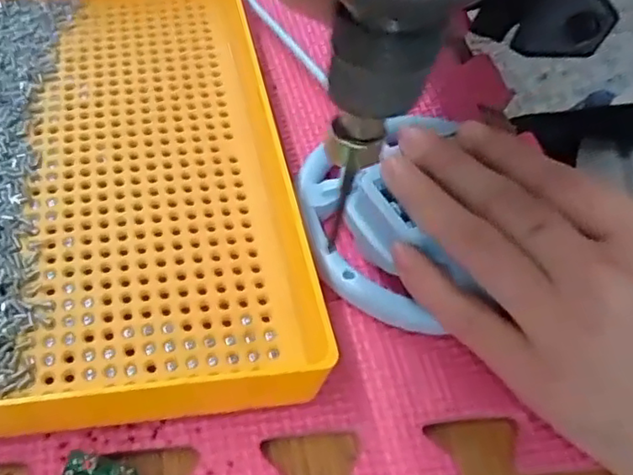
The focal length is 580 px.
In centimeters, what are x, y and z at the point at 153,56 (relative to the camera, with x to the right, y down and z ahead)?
(-8.2, -9.0, 28.3)

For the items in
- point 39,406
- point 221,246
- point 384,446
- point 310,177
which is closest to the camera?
point 39,406

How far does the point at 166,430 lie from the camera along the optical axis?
0.618ft

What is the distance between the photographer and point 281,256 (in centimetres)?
22.4

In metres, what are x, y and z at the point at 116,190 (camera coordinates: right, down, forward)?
(-0.083, -0.020, 0.231)

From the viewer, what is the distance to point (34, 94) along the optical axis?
0.26m

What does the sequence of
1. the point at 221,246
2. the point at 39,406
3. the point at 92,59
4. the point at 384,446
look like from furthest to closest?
1. the point at 92,59
2. the point at 221,246
3. the point at 384,446
4. the point at 39,406

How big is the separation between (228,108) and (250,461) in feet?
0.51

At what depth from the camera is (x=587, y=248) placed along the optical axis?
0.20m

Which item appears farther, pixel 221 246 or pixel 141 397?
pixel 221 246

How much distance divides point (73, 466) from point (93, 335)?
46mm

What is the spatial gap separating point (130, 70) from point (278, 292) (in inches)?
5.49

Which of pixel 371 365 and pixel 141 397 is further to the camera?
pixel 371 365

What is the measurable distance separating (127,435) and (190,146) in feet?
0.41

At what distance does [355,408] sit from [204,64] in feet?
0.58

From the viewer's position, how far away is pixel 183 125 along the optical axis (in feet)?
0.84

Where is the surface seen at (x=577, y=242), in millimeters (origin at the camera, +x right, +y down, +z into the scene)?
(76, 2, 203)

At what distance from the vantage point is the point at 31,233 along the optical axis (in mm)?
211

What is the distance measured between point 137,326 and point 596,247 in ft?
0.48

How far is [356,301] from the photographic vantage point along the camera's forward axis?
8.90 inches

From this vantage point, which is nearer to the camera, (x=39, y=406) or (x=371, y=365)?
(x=39, y=406)

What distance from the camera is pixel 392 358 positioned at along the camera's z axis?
22.1cm

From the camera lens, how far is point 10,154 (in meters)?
0.23
